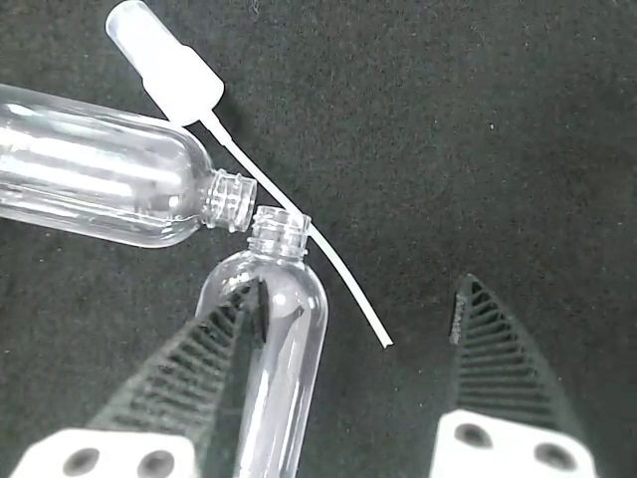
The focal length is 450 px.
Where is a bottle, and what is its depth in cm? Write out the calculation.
Location: (90, 169)
Edge pixels: (106, 239), (133, 114)
Apparent size = sqrt((133 - 106)^2 + (239 - 114)^2) = 128 px
Physical size: about 4.2 cm
Distance = focal length * physical size / apparent size = 450 * 4.2 / 128 = 14.8 cm
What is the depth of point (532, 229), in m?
0.180
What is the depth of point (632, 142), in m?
0.184
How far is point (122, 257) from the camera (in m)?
0.172
